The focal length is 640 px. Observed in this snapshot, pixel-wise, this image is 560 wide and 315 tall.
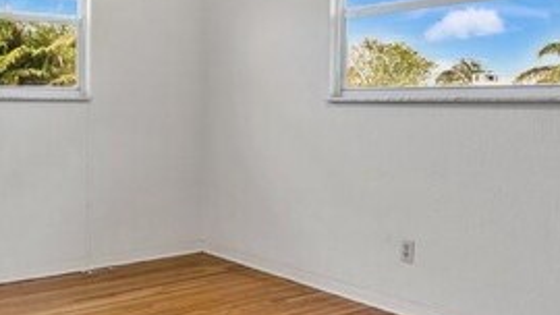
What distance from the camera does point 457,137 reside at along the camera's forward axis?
10.9 feet

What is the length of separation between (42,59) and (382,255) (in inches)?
93.6

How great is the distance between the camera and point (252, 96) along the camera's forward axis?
441cm

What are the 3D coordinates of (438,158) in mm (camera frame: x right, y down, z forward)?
(782, -3, 3401)

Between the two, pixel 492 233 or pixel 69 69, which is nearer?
pixel 492 233

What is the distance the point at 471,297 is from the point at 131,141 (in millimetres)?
2327

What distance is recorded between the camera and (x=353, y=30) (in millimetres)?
3864

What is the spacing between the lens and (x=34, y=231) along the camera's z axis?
391 cm

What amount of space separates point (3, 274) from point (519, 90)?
3029 mm

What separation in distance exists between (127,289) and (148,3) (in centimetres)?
194

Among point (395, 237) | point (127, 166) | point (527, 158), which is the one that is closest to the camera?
point (527, 158)

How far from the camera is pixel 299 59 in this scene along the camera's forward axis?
407 centimetres

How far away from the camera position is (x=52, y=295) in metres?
3.60

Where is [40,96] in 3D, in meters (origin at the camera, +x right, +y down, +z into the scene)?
(-1.51, -0.38, 3.87)

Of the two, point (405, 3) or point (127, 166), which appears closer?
point (405, 3)

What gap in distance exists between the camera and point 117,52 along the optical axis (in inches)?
166

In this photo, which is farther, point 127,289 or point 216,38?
point 216,38

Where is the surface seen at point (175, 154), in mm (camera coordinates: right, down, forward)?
(-770, -25, 4621)

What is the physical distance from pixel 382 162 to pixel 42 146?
6.75 feet

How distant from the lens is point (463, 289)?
333 cm

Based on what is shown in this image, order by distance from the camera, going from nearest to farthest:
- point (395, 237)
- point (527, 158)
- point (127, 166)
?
point (527, 158), point (395, 237), point (127, 166)

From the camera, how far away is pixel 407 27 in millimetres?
3618

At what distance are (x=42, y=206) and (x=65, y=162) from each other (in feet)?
1.01
